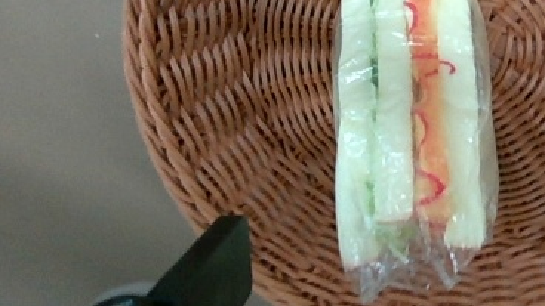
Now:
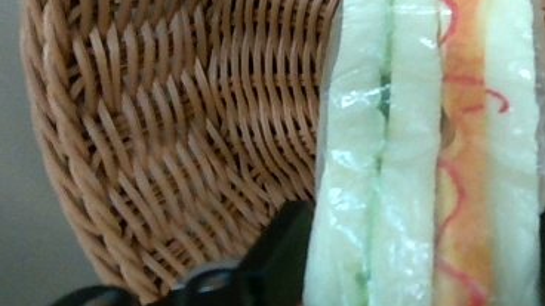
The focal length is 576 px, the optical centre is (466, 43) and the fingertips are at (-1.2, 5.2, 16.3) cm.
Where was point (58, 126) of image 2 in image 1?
[157, 127]
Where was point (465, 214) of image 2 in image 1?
[430, 139]
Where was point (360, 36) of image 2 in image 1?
[354, 36]
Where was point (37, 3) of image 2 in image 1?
[133, 43]
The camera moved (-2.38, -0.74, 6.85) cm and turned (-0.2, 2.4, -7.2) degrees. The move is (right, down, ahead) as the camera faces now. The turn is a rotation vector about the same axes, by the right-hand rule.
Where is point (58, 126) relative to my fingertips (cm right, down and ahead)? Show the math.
In image 1: (157, 127)
Lens distortion: small
Corrected for the turn = (157, 127) rotated by (0.2, -2.4, 7.2) degrees = (117, 85)
Parallax in x = 117 − 58 = 59 px
Pixels from centre = 117 − 466 = -349 px
Depth = (focal length × move right − pixels from centre × move ahead) / parallax = (576 × (-2.38) − (-349) × 6.85) / 59 = (-1370.88 − (-2390.65)) / 59 = 1019.77 / 59 = 17.3 cm
Right of the camera = (x − centre x) × depth / focal length = (58 − 466) × 17.3 / 576 = -12.3 cm
Down from the camera = (y − centre y) × depth / focal length = (126 − 43) × 17.3 / 576 = 2.5 cm
Offset = (right, down, depth) − fingertips = (-12.3, 2.5, 17.3) − (-1.2, 5.2, 16.3) = (-11.1, -2.7, 1.0) cm
Between the fingers? no
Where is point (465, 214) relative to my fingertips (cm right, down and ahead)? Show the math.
In image 1: (430, 139)
Lens distortion: small
Corrected for the turn = (430, 139) rotated by (0.2, -2.4, 7.2) degrees = (394, 131)
Parallax in y = 131 − 214 = -83 px
Pixels from centre = 131 − 43 = 88 px
Depth = (focal length × move down − pixels from centre × move ahead) / parallax = (576 × (-0.74) − 88 × 6.85) / (-83) = (-426.24 − 602.8) / (-83) = -1029.04 / (-83) = 12.4 cm
Right of the camera = (x − centre x) × depth / focal length = (465 − 466) × 12.4 / 576 = 0.0 cm
Down from the camera = (y − centre y) × depth / focal length = (214 − 43) × 12.4 / 576 = 3.7 cm
Offset = (right, down, depth) − fingertips = (0.0, 3.7, 12.4) − (-1.2, 5.2, 16.3) = (1.2, -1.5, -3.9) cm
Between the fingers? no
